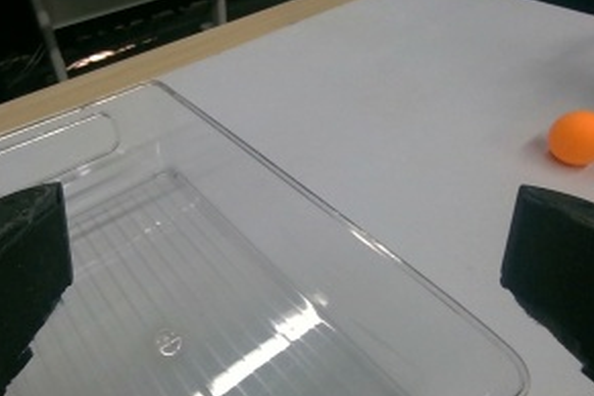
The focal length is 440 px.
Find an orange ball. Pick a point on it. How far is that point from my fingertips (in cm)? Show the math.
Where the fingertips would meet: at (284, 199), depth ≈ 11.4 cm
Orange ball: at (582, 129), depth ≈ 31.8 cm
Forward = object depth - fingertip depth = 31.8 - 11.4 = 20.4 cm
Right of the fingertips ≈ 23.3 cm
Down from the fingertips ≈ -3.7 cm
Distance = √(forward² + right² + down²) = √(20.4² + 23.3² + (-3.7)²) = 31.2 cm
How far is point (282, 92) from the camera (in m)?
0.430
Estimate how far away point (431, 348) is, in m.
0.238
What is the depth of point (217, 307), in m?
0.258
